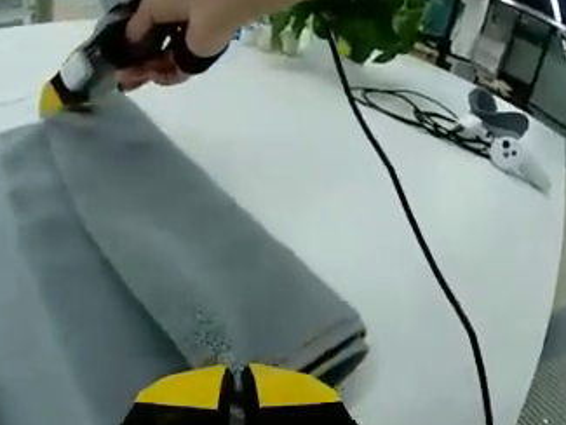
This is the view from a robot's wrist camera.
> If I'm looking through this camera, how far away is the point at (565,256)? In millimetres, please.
382 mm
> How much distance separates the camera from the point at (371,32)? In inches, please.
24.8 in
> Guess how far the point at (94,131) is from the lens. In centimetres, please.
28.6 cm
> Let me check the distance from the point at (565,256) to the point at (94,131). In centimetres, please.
56.3 cm
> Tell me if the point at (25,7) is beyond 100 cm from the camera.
Yep
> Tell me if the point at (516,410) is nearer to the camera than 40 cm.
Yep
